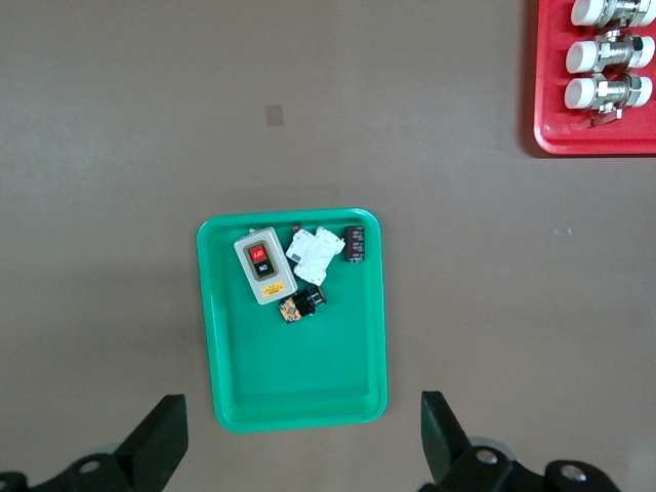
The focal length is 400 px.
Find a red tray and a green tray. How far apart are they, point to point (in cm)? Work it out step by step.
Red tray: pixel (561, 132), depth ≈ 58.5 cm
Green tray: pixel (313, 371), depth ≈ 62.3 cm
Difference across the image ≈ 51.9 cm
Depth difference = 62.3 − 58.5 = 3.8 cm
Straight-line distance = √(difference across the image² + depth difference²) = √(51.9² + 3.8²) = 52.0 cm
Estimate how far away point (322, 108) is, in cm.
56.9
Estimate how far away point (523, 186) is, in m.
0.599
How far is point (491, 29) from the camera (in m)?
0.565
